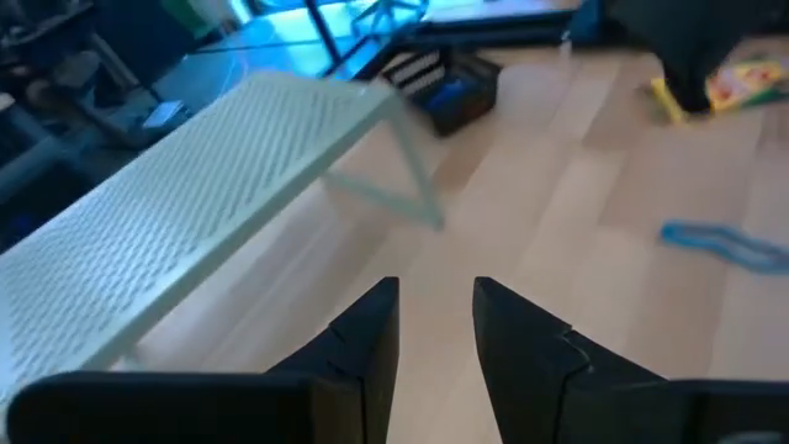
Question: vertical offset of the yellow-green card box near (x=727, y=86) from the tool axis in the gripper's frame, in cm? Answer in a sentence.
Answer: In the gripper frame, the yellow-green card box near (x=727, y=86)'s up/down displacement from the approach line is 5 centimeters up.

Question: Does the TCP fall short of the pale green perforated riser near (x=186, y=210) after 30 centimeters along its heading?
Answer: Nope

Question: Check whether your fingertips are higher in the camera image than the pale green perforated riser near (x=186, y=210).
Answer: Nope.

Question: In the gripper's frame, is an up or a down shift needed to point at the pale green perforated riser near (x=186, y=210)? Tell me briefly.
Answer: It's down.

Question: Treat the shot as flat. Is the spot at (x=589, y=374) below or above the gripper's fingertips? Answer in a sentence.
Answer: In the shot, the spot at (x=589, y=374) is below the gripper's fingertips.

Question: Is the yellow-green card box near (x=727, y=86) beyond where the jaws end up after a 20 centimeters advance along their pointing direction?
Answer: Yep

